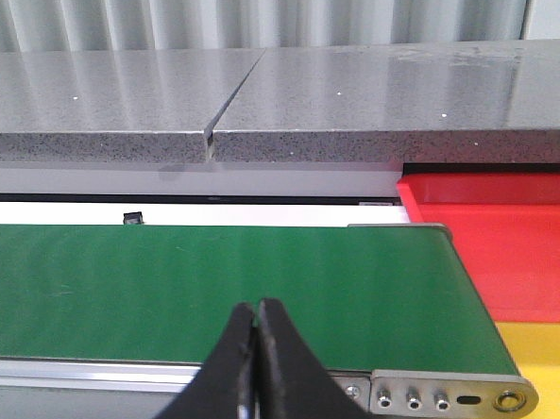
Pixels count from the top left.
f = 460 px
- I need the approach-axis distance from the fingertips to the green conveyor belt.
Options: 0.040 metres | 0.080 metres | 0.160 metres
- 0.160 metres
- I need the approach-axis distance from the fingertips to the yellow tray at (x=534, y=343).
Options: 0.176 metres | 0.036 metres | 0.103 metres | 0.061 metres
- 0.176 metres
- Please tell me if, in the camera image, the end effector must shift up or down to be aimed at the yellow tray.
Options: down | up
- down
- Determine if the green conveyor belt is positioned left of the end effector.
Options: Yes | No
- No
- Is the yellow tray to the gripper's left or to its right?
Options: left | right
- right
